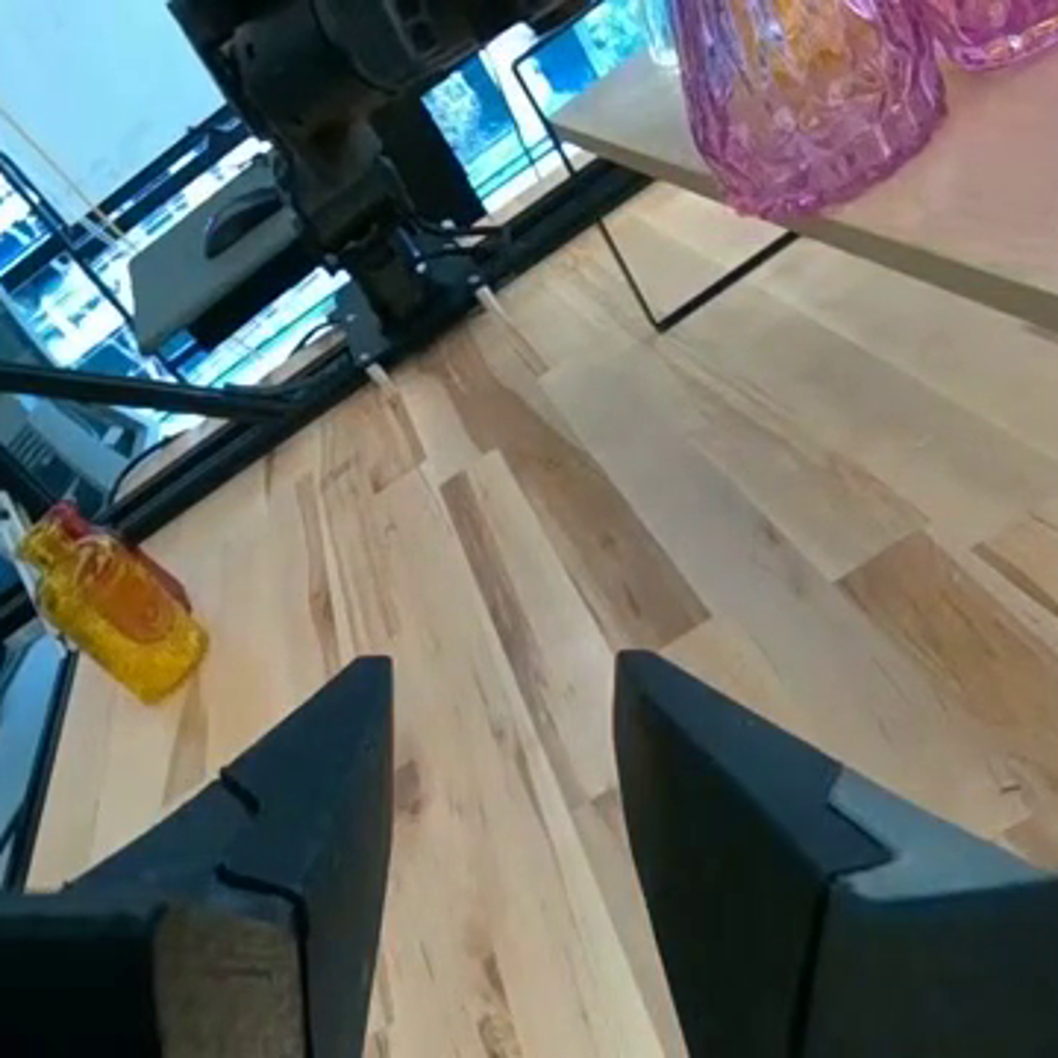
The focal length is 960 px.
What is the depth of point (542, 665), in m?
0.433
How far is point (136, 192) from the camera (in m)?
3.395
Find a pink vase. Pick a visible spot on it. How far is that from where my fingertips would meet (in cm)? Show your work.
Where the fingertips would meet: at (511, 693), depth ~ 10.9 cm
Pink vase: at (812, 72), depth ~ 26.8 cm
Ahead = object depth - fingertip depth = 26.8 - 10.9 = 15.9 cm
Right of the fingertips ~ 10.1 cm
Down from the fingertips ~ -14.8 cm
Straight-line distance = sqrt(ahead**2 + right**2 + down**2) = sqrt(15.9**2 + 10.1**2 + (-14.8)**2) = 24.0 cm
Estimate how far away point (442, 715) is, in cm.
44.6
